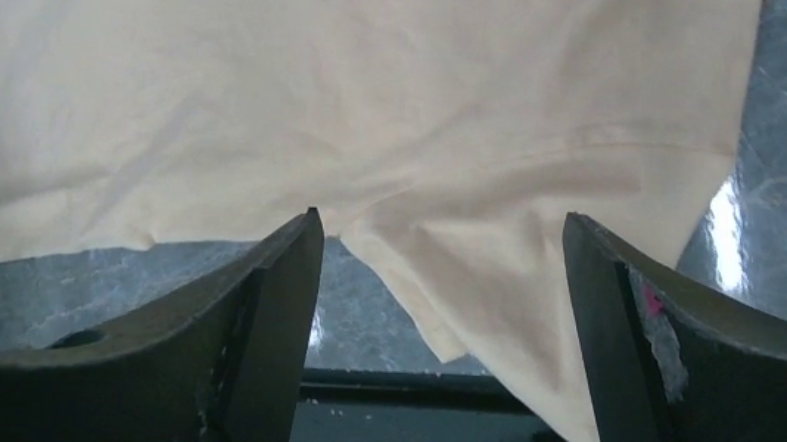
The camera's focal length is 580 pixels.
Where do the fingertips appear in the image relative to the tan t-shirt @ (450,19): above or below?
below
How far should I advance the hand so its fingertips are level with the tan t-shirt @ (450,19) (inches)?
6.7 inches
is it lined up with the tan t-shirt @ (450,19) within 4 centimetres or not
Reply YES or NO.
NO
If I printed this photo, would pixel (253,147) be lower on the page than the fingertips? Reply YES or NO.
NO
